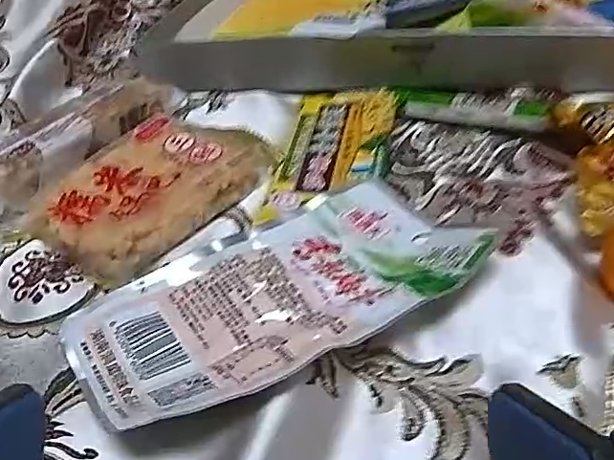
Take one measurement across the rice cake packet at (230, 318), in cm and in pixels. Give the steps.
Actual size: about 15.4 cm
Edge pixels: (88, 388), (429, 222)
Size in the image = sqrt((429 - 88)^2 + (388 - 222)^2) = 379 px
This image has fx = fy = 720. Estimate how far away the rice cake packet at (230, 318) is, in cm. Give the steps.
Distance from the camera = focal length * actual size / size in the image = 720 * 15.4 / 379 = 29.3 cm
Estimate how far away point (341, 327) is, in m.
0.244
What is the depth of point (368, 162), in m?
0.336
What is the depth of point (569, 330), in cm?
22.8
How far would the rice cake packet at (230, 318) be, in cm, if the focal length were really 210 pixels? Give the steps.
Distance from the camera = focal length * actual size / size in the image = 210 * 15.4 / 379 = 8.5 cm
